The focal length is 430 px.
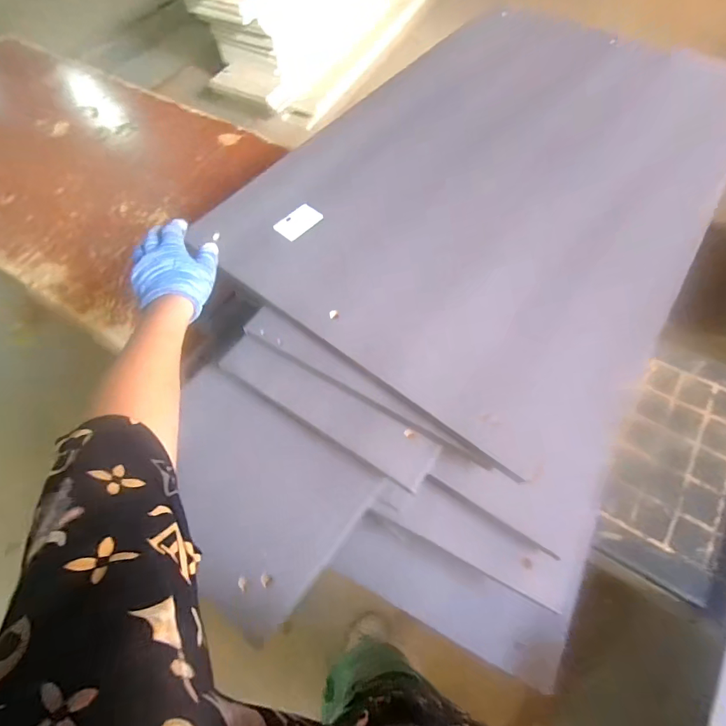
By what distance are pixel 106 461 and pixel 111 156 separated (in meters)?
1.290

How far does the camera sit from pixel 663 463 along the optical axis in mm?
661

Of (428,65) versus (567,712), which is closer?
(428,65)

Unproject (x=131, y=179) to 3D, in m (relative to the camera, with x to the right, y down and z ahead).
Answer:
(-0.639, -0.505, 1.180)

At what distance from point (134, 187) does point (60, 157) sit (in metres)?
0.299

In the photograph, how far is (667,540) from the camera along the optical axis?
62.1 centimetres

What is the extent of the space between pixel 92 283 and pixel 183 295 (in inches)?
27.82

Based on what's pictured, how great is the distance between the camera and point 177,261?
487 mm

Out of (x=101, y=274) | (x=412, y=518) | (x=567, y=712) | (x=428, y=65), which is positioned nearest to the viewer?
(x=412, y=518)

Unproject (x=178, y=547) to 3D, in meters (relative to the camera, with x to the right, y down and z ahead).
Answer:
(-0.121, 0.121, 0.280)

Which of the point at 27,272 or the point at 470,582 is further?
the point at 27,272

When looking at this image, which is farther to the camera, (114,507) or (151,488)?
(151,488)

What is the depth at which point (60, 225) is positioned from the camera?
1.119 meters

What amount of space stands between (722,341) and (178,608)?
5.692 ft

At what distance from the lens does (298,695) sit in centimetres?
120.4

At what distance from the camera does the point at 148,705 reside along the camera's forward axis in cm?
18.4

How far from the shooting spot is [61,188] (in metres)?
1.177

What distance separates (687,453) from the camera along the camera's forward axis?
2.211 feet

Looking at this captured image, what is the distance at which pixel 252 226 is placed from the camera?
61.1cm

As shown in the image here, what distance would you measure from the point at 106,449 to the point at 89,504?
51 mm

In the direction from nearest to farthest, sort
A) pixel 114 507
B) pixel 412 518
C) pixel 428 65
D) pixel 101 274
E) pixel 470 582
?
pixel 114 507 → pixel 412 518 → pixel 470 582 → pixel 428 65 → pixel 101 274

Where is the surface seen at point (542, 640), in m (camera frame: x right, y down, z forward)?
(0.231, 0.356, 0.549)

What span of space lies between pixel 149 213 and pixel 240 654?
121.6 centimetres
